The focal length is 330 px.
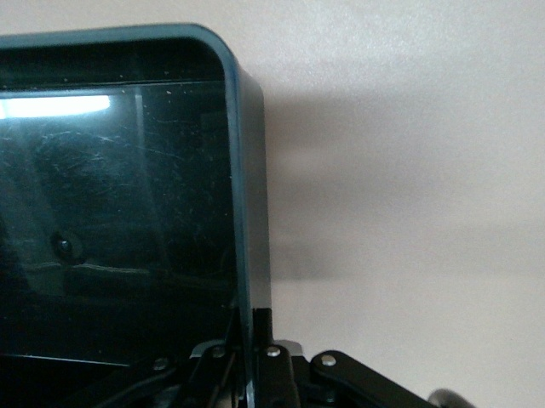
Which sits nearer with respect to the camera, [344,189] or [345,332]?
[344,189]

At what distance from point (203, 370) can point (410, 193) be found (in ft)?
0.515

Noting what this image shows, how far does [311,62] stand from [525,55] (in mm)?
112

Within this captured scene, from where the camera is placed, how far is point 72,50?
0.345 feet

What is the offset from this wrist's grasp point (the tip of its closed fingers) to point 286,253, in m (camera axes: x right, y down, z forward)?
(0.019, -0.026, 0.064)

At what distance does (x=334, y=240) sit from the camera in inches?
8.67

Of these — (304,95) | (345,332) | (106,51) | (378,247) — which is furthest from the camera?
(345,332)

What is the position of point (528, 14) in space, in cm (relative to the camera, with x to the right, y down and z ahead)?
(12.8, -9.7, 16.5)

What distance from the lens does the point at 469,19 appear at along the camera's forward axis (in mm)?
169

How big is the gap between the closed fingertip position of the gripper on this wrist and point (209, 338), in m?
0.094

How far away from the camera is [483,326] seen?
0.230 m

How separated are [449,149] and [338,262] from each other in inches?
3.88

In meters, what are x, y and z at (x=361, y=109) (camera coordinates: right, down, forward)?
(0.050, -0.056, 0.190)

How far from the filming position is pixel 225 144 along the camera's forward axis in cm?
19.4

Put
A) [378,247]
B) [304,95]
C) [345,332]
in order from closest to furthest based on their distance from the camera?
1. [304,95]
2. [378,247]
3. [345,332]

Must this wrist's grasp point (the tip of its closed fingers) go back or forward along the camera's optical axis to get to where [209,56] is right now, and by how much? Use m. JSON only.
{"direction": "back", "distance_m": 0.051}

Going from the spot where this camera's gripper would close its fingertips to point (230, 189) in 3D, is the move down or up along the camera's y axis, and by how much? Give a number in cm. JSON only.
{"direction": "up", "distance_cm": 6.9}

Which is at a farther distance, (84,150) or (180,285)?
(180,285)

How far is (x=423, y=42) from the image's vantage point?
175 millimetres

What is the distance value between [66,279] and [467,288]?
0.284 meters

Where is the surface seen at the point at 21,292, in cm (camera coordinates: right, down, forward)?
(-19.2, 6.7, 24.8)

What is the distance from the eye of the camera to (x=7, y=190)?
0.221m

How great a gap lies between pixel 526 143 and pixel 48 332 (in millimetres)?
356

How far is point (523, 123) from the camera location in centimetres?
18.2

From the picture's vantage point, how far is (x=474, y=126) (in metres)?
0.186

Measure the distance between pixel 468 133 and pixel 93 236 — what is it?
24.7cm

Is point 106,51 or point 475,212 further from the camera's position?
point 475,212
